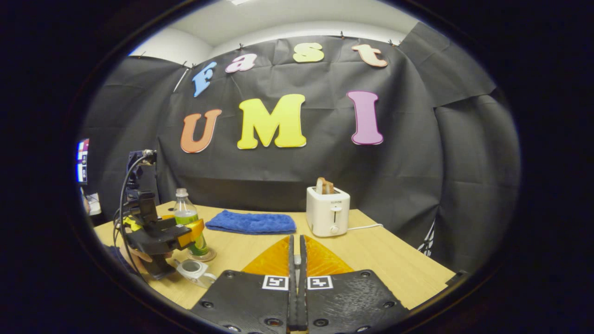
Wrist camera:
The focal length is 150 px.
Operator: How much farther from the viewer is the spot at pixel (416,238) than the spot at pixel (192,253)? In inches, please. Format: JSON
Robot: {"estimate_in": 8.2}
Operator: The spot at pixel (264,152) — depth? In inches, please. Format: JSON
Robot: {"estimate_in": 27.2}
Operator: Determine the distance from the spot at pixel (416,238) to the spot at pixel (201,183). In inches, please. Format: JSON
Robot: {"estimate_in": 45.2}
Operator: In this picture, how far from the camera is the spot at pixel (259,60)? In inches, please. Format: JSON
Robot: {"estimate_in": 28.7}
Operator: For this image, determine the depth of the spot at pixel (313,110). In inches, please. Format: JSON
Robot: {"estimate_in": 26.0}
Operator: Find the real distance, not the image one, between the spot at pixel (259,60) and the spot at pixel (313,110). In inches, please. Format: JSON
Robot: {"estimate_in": 24.5}
